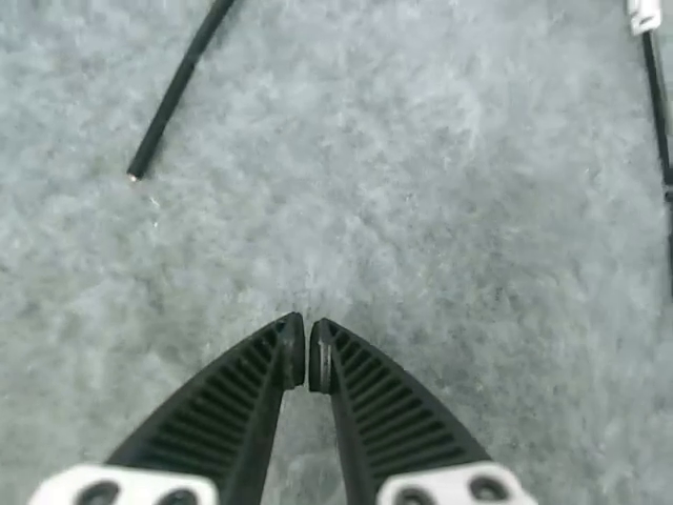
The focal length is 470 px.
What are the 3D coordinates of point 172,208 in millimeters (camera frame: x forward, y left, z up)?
(137, 50, 13)

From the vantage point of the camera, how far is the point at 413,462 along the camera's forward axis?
0.270 ft

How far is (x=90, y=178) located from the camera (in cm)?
13.3

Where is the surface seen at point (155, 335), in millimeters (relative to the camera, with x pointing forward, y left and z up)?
(133, 54, -23)

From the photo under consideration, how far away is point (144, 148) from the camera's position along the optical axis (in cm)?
13.6

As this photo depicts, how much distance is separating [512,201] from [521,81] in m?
0.043

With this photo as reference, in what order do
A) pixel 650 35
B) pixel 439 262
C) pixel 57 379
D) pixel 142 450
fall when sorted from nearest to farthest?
pixel 142 450 → pixel 57 379 → pixel 439 262 → pixel 650 35

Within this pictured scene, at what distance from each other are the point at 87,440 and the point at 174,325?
0.119 feet

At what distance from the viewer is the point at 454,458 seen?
83mm

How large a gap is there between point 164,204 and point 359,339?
0.224 ft

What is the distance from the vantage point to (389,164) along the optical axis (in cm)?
15.4

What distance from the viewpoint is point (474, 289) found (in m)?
0.157

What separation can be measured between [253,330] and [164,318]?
2.5 centimetres

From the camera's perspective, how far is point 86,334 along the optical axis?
12.9cm

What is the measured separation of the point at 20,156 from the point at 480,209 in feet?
0.451

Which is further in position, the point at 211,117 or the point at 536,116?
the point at 536,116

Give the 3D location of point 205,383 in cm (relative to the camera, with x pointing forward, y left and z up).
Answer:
(9.8, 2.9, -2.7)

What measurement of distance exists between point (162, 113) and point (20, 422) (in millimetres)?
91

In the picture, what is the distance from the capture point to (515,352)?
0.522 feet

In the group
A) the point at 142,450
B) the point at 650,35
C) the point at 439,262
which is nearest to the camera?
the point at 142,450

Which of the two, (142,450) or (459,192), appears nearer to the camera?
(142,450)

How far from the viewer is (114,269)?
0.433ft

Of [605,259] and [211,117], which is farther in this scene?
[605,259]
